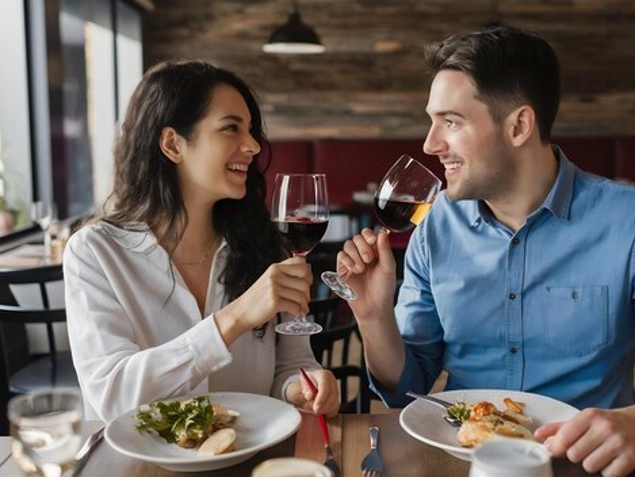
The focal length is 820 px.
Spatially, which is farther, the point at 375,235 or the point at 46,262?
the point at 46,262

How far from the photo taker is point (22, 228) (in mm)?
4760

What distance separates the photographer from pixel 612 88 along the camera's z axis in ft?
23.3

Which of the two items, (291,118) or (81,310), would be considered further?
(291,118)

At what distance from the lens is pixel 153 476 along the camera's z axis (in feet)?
3.80

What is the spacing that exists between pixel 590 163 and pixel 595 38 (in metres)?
1.08

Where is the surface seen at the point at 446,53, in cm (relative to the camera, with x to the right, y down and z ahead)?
(27, -38, 170)

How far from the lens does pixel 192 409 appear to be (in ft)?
4.13

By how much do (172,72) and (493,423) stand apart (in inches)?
40.3

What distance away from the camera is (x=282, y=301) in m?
1.39

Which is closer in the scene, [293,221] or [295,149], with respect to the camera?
[293,221]

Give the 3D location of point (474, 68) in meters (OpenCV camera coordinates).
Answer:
(0.32, -0.35, 1.67)

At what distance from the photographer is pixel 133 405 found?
1432mm

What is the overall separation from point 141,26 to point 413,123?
2.45m

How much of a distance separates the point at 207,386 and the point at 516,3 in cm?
614

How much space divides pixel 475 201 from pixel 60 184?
404cm

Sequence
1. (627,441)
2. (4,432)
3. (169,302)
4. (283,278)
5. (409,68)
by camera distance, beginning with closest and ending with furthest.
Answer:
(627,441) < (283,278) < (169,302) < (4,432) < (409,68)

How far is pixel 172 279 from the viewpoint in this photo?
169 cm

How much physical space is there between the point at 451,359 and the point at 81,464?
0.84m

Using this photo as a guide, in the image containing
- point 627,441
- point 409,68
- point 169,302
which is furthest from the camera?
point 409,68

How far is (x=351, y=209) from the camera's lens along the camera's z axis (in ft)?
19.5

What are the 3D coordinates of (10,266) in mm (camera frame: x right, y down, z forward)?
(-1305, 118, 3551)

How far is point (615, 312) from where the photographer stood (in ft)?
5.24
